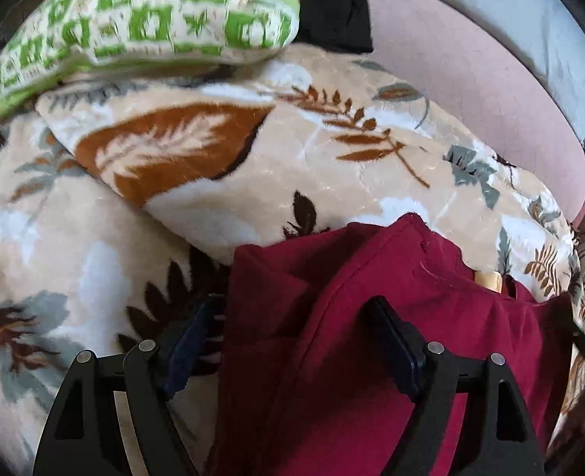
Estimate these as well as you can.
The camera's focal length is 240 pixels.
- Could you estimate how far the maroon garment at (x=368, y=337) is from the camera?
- 9.6 cm
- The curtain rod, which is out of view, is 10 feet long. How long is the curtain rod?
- The curtain rod is 10 feet long.
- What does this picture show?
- A maroon garment lies on beige fabric printed with leaves, with other pieces of cloth behind it and two dark gripper fingers in the foreground.
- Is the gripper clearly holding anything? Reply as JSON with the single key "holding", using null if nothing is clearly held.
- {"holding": null}
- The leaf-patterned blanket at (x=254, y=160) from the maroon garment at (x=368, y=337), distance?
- 12.7 cm
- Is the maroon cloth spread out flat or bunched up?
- The maroon cloth is bunched up.
